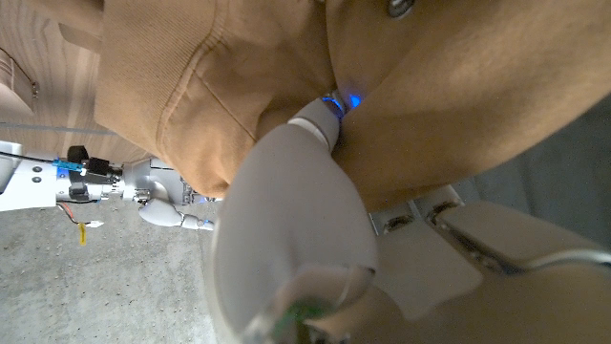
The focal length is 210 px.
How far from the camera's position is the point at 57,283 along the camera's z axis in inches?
22.50

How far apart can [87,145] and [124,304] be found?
0.453 m

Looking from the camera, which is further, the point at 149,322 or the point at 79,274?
the point at 149,322

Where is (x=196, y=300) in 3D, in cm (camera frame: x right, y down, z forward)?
(-42.6, 41.7, 81.5)

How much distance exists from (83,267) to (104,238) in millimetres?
83

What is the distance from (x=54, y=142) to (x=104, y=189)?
271mm

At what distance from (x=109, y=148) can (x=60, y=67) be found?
30.7cm

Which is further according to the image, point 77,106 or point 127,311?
point 127,311

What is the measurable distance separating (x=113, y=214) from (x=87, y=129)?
1.103ft

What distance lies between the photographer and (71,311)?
1.892 ft

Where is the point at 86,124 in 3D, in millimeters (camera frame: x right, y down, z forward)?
(-484, -117, 465)

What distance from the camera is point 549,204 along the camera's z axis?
1.571 feet

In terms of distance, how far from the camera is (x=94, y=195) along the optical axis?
0.370 metres

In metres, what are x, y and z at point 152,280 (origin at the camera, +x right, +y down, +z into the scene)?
(-0.534, 0.311, 0.731)

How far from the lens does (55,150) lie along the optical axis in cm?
51.4

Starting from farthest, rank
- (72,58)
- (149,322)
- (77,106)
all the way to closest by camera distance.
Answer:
(149,322) → (77,106) → (72,58)

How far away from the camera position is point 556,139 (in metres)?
0.461

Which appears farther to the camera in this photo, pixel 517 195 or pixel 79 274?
pixel 79 274

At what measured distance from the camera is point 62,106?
1.305ft

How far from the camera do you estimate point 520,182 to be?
0.502 m

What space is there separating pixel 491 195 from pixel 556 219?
12.0 cm

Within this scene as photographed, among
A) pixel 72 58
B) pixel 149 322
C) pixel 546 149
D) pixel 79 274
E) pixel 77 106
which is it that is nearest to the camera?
pixel 72 58

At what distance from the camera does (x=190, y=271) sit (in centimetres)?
82.7
